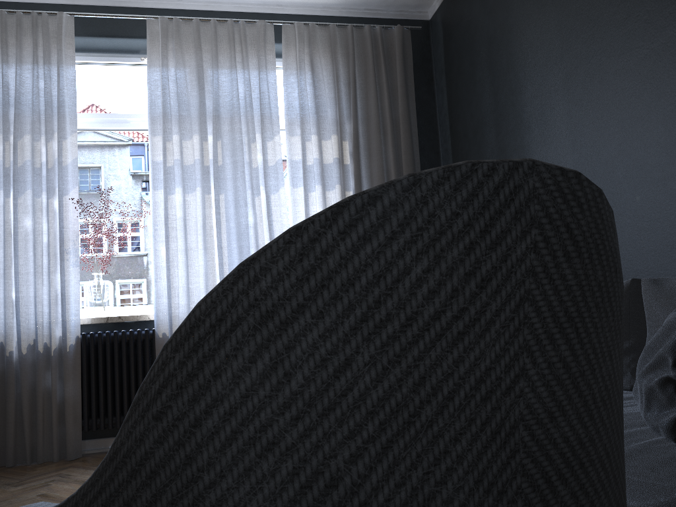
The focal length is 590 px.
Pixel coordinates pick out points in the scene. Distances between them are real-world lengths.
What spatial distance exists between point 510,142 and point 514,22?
0.65 m

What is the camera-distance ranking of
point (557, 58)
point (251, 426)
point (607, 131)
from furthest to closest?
point (557, 58) > point (607, 131) > point (251, 426)

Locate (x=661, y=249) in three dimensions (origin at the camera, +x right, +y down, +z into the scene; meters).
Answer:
(1.25, -0.05, 2.25)

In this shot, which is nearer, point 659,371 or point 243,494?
point 243,494

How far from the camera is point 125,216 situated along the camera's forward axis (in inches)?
149

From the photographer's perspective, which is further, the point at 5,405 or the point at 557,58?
the point at 5,405

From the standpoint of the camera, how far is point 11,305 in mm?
3461

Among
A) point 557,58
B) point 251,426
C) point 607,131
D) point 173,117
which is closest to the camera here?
point 251,426

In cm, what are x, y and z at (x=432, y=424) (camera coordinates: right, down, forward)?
(6, 10, 37)

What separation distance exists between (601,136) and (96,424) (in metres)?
3.19

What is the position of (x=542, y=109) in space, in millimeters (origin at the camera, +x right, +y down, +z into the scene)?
(1052, -791, 3014)

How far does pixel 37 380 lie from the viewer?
11.3ft

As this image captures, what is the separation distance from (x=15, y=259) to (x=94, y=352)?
0.72 metres

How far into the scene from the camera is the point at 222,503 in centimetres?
36

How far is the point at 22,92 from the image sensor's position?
3633 millimetres

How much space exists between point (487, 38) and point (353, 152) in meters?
1.10

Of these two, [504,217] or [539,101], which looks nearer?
[504,217]

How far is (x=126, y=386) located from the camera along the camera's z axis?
11.8ft

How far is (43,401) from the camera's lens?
11.3 ft

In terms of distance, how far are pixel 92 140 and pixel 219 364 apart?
4154 millimetres

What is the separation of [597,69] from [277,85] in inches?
96.9

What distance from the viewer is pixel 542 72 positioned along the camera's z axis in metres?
3.00

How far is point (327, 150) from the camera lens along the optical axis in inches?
156
